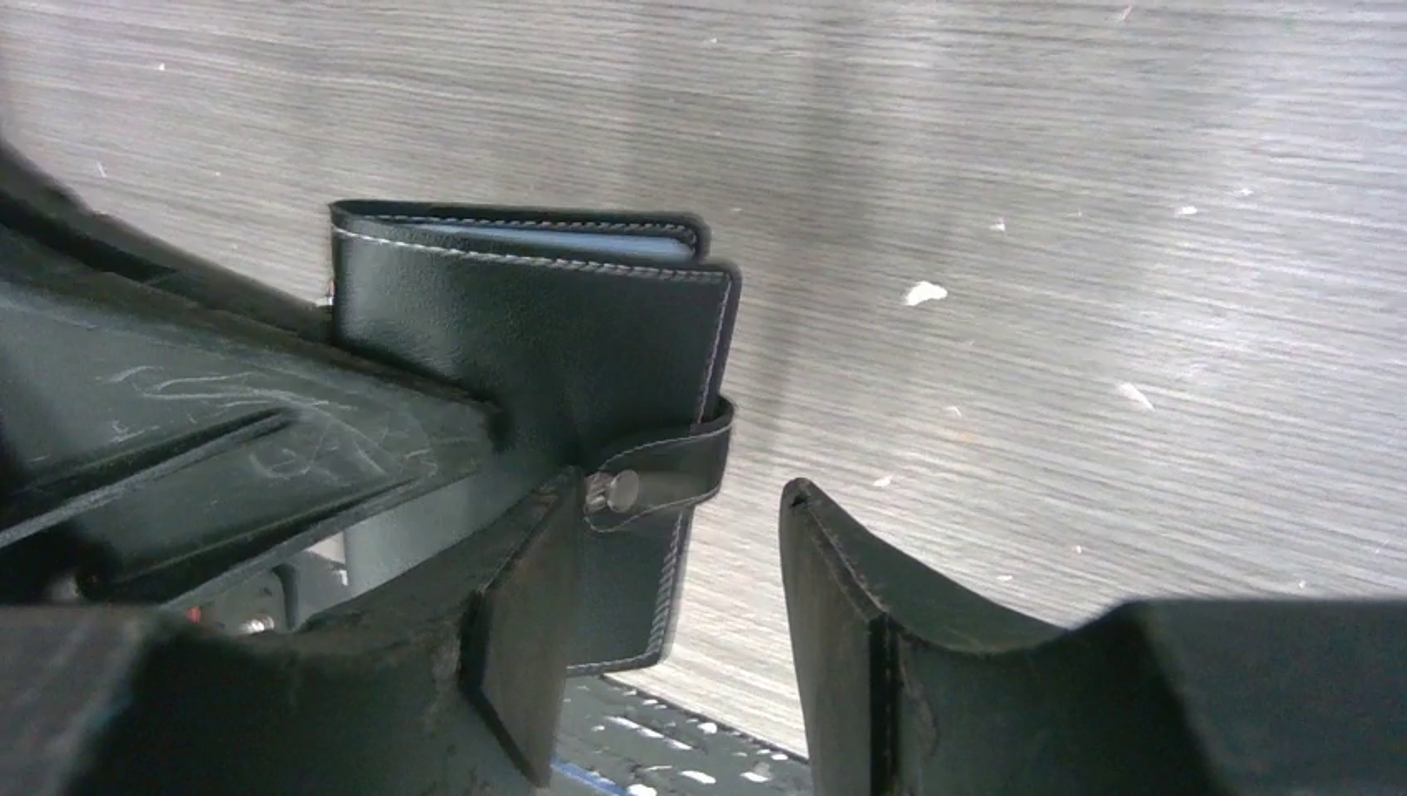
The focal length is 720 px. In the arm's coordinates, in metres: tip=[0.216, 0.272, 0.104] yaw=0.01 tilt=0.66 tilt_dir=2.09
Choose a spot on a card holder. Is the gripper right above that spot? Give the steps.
Card holder: pixel (559, 307)
Spot straight below the gripper: (695, 478)
Error right in the image: about -0.021 m
Error up in the image: about 0.038 m
Image right, in the arm's axes = (cos(yaw), sin(yaw)) = (cos(0.01), sin(0.01)) = (1.000, 0.010)
Image up, in the arm's axes = (-sin(yaw), cos(yaw)) = (-0.010, 1.000)
Move = error right * image right + error up * image up = -0.021 * (1.000, 0.010) + 0.038 * (-0.010, 1.000) = (-0.021, 0.038) m
Goal = tip + move = (0.216, 0.272) + (-0.021, 0.038) = (0.195, 0.310) m
Distance to move = sqrt((-0.021)^2 + 0.038^2) = 0.043 m
Lined up (within 0.02 m)? 0.043 >= 0.02, so no
